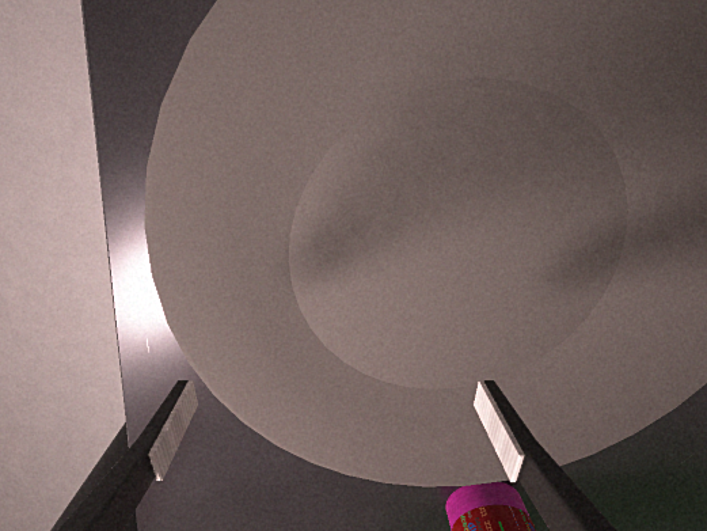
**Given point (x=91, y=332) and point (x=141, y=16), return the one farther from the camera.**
Point (x=91, y=332).

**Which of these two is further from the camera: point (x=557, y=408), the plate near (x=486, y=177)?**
Point (x=557, y=408).

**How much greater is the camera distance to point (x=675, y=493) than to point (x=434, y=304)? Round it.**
Approx. 0.07 meters.

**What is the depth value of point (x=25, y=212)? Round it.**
Approx. 0.78 meters.

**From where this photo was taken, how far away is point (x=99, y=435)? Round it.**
Approx. 1.07 meters.

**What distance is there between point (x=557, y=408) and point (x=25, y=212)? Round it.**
Approx. 1.08 meters.

